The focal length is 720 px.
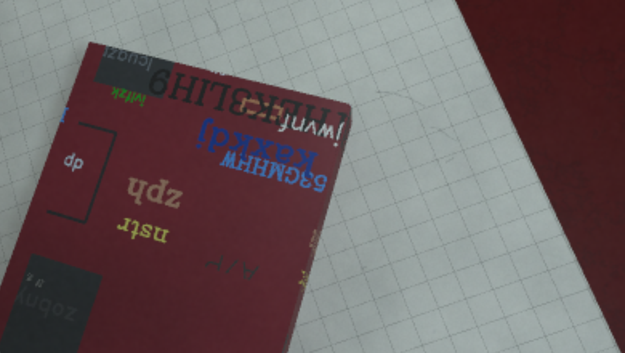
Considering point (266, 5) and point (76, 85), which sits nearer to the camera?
point (76, 85)

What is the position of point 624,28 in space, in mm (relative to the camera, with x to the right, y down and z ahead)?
(520, -250, 1275)

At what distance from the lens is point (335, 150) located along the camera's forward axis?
31.7 centimetres

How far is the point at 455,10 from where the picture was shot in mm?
358

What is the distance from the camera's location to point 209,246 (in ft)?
1.022

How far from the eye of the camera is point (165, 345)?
0.996 ft

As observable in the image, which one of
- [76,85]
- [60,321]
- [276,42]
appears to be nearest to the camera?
[60,321]

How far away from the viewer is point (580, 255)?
3.937ft

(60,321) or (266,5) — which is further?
(266,5)

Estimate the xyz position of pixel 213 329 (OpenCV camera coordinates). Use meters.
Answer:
(-0.042, 0.064, 0.304)

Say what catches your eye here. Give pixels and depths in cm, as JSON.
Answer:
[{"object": "book", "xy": [157, 259], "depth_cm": 31.1}]

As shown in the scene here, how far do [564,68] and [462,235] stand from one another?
1018 mm

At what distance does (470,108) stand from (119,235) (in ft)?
0.564

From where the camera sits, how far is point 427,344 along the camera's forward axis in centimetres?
32.6

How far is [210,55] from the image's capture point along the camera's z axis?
0.361 meters

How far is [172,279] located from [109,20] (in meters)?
0.147

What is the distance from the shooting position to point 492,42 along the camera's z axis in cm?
128.3

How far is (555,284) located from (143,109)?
0.197 metres
